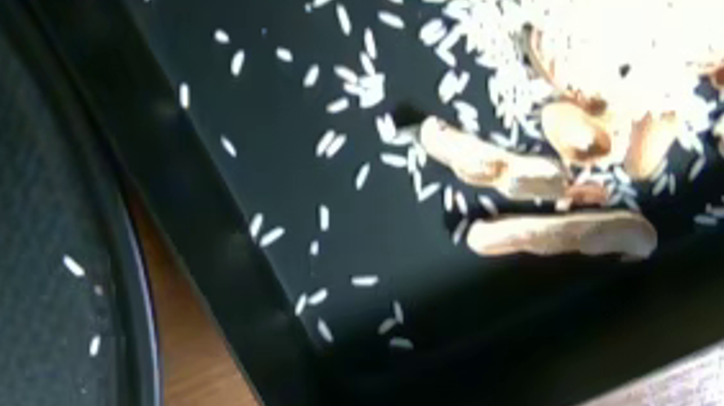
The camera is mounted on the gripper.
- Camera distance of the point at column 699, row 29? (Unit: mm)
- ~212 mm
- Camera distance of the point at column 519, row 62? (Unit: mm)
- ~217 mm
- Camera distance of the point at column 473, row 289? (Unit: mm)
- ~230 mm
